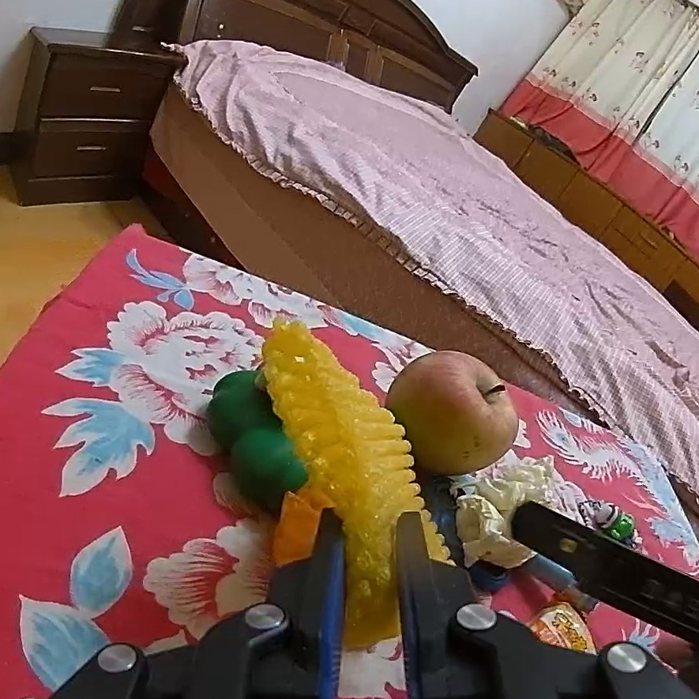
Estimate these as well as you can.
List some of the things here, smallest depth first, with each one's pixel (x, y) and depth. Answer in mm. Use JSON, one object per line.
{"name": "green plastic object", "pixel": [266, 466], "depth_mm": 200}
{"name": "orange object", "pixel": [560, 625], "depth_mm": 212}
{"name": "green plastic object", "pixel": [238, 405], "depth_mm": 212}
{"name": "red apple", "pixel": [457, 416], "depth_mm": 242}
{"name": "dark wooden nightstand", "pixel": [90, 102], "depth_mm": 1002}

